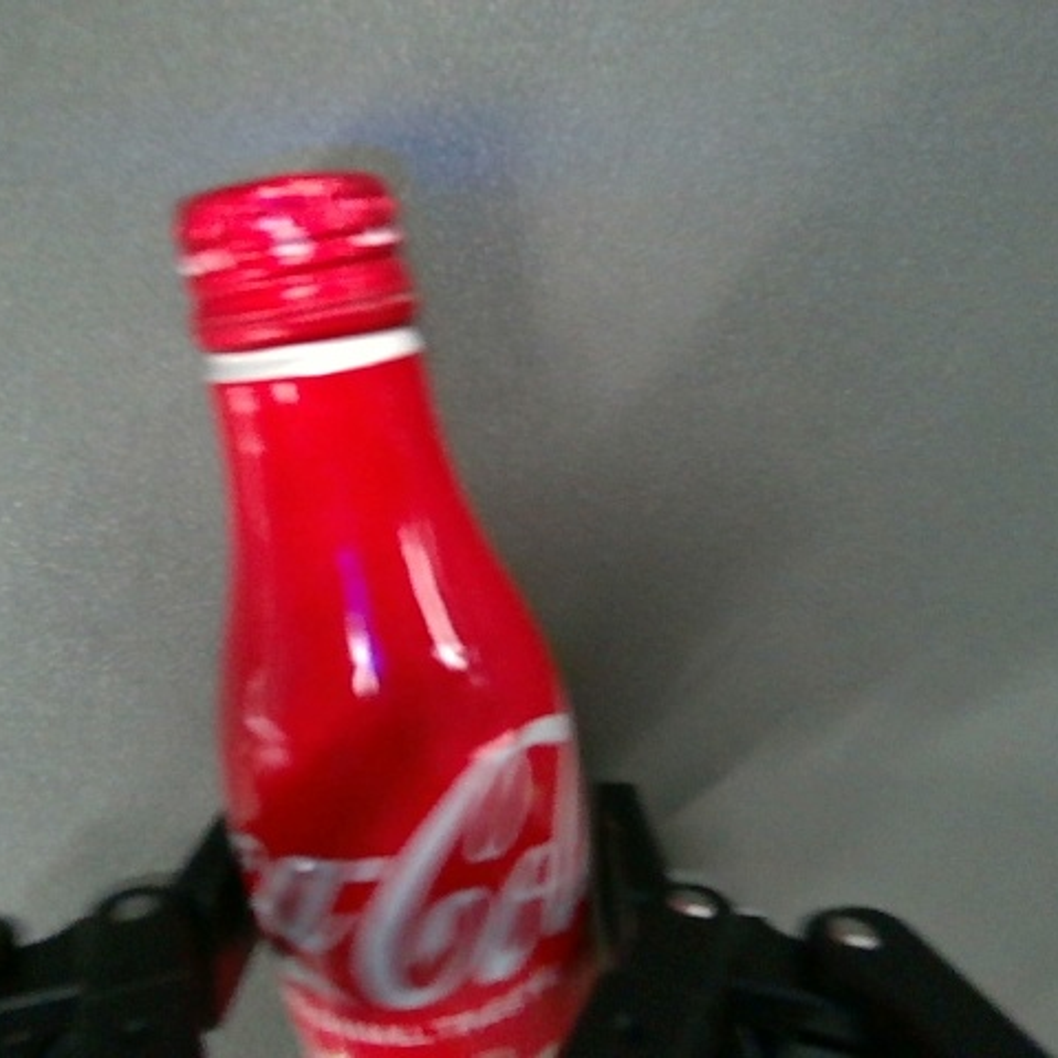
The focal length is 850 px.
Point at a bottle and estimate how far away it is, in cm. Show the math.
Position in the image: (400, 759)
Edge pixels: (227, 634), (523, 606)
Apparent size = sqrt((523 - 227)^2 + (634 - 606)^2) = 297 px
Real size: about 3.9 cm
Distance = focal length * real size / apparent size = 850 * 3.9 / 297 = 11.2 cm
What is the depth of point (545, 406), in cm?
13.5
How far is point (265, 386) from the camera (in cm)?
10.1
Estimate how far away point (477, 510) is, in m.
0.139
